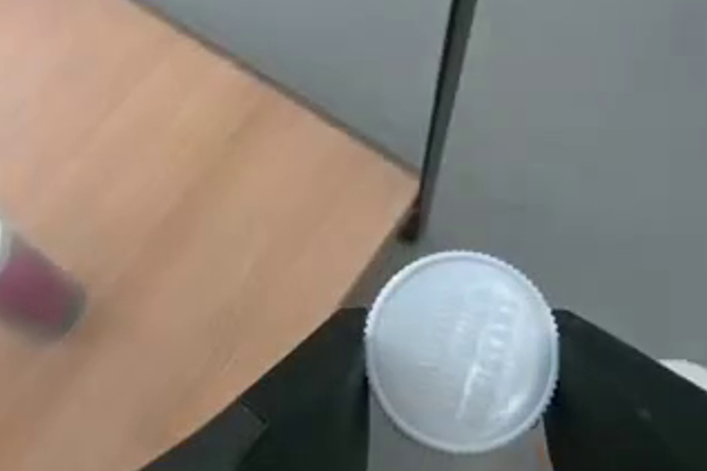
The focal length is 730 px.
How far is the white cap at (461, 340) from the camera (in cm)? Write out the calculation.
Physical size: about 2.6 cm
Edge pixels: (461, 253), (461, 452)
Size in the image = 452 - 253 = 199 px
Distance from the camera = focal length * physical size / size in the image = 730 * 2.6 / 199 = 9.5 cm
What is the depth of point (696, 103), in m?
0.32
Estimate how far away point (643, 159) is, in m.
0.31
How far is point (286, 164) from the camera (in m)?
0.26
